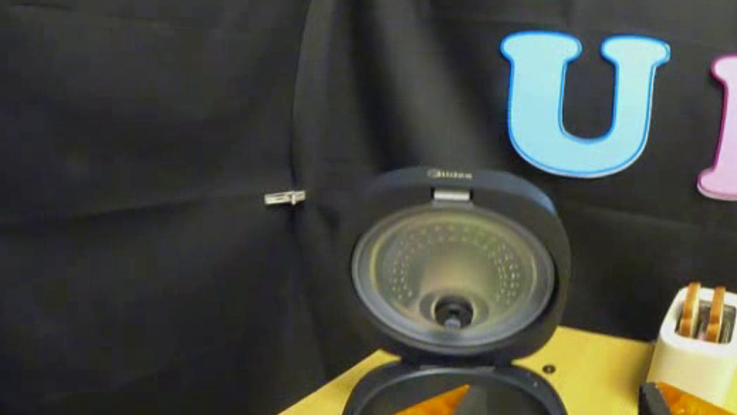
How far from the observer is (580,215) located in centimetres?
82.3

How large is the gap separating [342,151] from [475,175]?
75.0 centimetres

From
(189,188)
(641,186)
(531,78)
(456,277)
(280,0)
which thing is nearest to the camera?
(456,277)

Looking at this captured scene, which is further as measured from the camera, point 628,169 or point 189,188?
point 189,188

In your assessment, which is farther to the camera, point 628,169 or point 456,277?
point 628,169

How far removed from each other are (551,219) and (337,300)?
0.860 metres

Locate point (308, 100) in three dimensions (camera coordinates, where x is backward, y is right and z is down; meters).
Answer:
(-1.102, -0.162, -0.284)

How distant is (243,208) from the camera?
1.025 m

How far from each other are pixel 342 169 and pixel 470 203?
29.54 inches

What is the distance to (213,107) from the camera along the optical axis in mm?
926

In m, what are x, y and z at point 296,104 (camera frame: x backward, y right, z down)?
(-1.100, -0.193, -0.271)

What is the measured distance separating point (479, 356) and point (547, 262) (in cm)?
15.1

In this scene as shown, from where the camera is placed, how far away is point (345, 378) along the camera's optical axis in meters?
0.720

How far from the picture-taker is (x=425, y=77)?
96.7 centimetres

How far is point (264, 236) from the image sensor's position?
107.4 cm

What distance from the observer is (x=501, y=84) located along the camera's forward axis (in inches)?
34.19

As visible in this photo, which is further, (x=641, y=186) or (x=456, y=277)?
(x=641, y=186)

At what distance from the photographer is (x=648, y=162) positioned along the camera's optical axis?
72.0 cm

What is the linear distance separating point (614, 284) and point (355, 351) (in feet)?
2.271

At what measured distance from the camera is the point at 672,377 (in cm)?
48.0

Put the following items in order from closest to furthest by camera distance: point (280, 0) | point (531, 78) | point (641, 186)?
point (641, 186) < point (531, 78) < point (280, 0)

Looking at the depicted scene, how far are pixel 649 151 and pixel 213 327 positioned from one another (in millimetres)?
1006

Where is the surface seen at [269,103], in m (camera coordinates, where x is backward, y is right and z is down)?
(-1.039, -0.250, -0.259)
